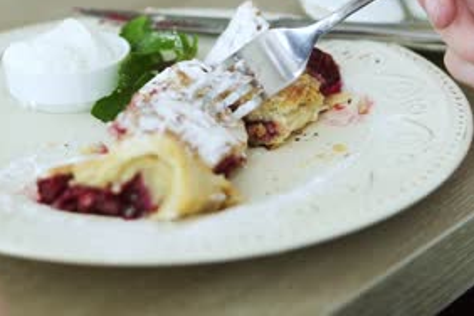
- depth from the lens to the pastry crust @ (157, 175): 22.1 inches
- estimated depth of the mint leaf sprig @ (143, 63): 26.4 inches
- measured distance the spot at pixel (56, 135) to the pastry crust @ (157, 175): 3.7 inches
